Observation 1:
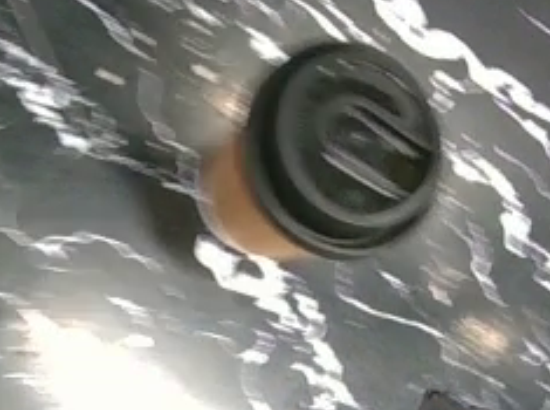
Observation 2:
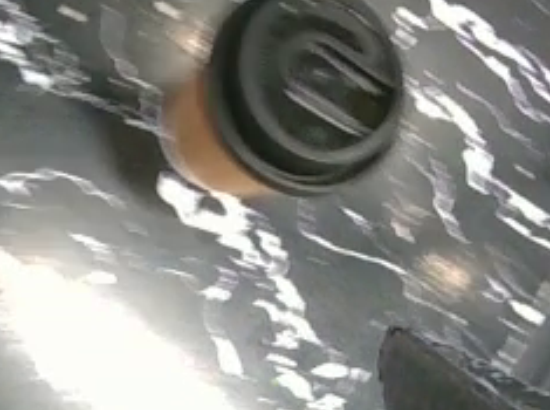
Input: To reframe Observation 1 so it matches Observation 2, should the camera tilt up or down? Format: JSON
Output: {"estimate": "down"}
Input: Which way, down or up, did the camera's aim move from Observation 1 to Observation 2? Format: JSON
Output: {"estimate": "down"}
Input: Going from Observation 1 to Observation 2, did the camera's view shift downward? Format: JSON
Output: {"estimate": "yes"}
